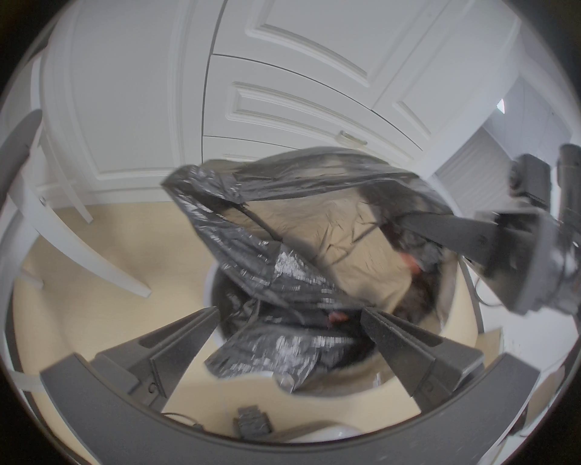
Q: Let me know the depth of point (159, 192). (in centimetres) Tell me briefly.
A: Approximately 41.3 centimetres.
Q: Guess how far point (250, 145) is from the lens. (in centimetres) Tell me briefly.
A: 37.0 centimetres or so.
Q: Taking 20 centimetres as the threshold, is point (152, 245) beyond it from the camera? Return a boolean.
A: true
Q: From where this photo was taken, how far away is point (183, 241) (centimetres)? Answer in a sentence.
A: Point (183, 241) sits about 42.9 centimetres away.
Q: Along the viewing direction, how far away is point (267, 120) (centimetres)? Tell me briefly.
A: 31.9 centimetres or so.
